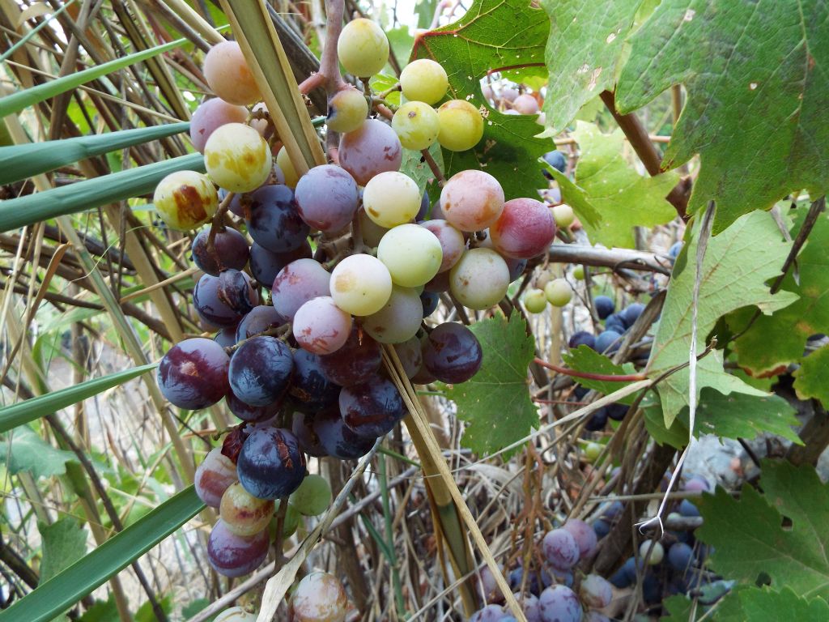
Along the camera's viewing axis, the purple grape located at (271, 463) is 204 millimetres out.
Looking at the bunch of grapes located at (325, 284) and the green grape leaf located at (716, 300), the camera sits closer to the bunch of grapes.
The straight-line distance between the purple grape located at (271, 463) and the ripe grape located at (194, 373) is 31 millimetres.
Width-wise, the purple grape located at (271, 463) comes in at 18 millimetres.
